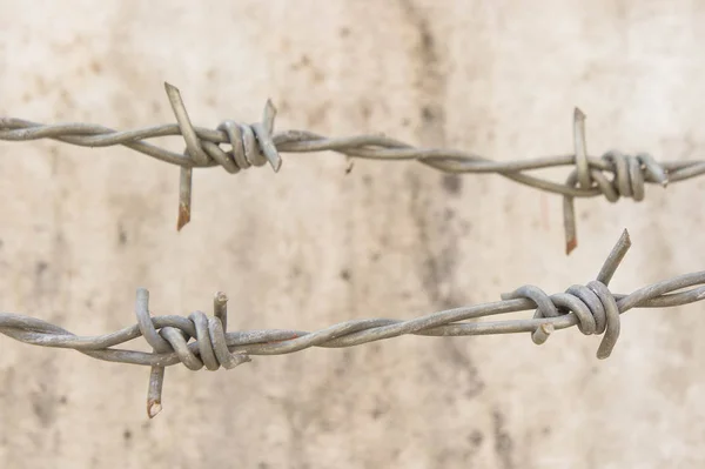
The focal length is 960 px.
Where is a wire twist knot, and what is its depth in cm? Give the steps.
Pixel: (212, 152)
Endpoints: (181, 167), (273, 131)
Size in pixels = √((273 − 181)² + (167 − 131)²) = 99 px
Actual size ≈ 1.9 cm
Distance = focal length × actual size ÷ size in pixels = 960 × 1.9 ÷ 99 = 18.4 cm
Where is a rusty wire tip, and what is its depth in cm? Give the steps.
Pixel: (185, 198)
Endpoints: (180, 230), (187, 168)
Size in pixels = √((187 − 180)² + (230 − 168)²) = 62 px
Actual size ≈ 1.2 cm
Distance = focal length × actual size ÷ size in pixels = 960 × 1.2 ÷ 62 = 18.6 cm
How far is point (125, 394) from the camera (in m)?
0.244
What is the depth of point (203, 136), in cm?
18.6
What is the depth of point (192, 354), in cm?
16.1
